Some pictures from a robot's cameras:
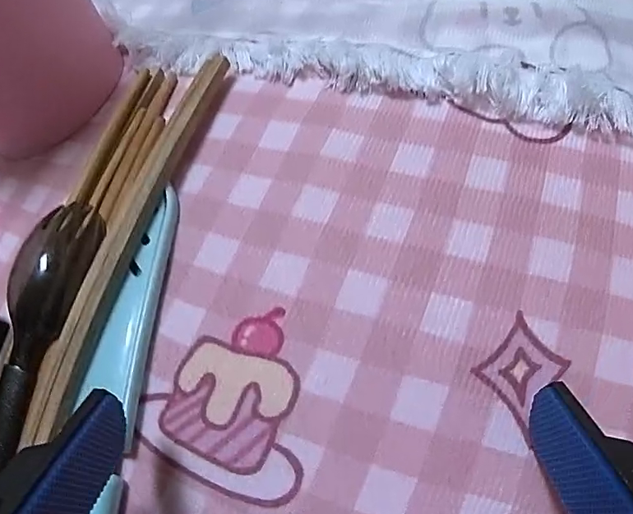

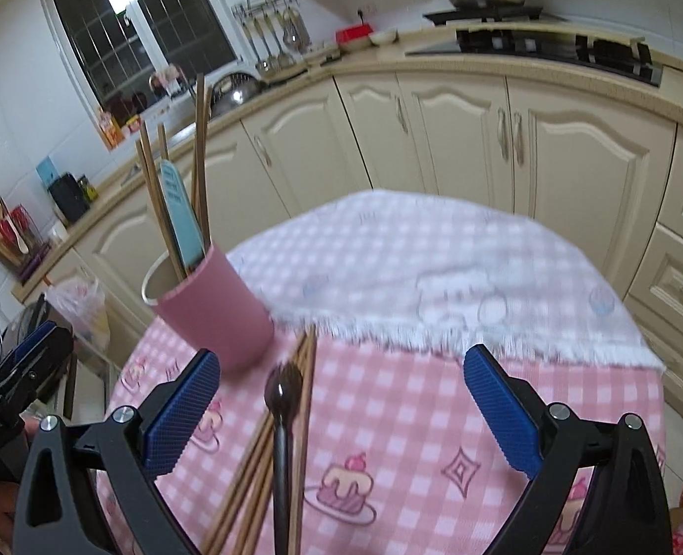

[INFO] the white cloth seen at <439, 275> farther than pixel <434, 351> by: 4.5 cm
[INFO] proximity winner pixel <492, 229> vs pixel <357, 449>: pixel <357, 449>
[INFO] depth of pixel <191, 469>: 21.1 cm
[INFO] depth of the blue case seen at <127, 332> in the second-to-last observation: 14.3 cm
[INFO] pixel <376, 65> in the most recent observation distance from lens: 83.0 cm
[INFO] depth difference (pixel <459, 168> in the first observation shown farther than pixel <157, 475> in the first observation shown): 2.7 cm
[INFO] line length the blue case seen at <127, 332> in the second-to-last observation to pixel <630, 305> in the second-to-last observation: 14.4 cm
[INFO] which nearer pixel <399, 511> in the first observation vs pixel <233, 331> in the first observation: pixel <399, 511> in the first observation
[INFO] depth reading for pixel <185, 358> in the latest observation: 31.0 cm
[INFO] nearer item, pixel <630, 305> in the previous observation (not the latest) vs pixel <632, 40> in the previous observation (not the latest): pixel <630, 305> in the previous observation (not the latest)
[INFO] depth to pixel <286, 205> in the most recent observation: 130.1 cm
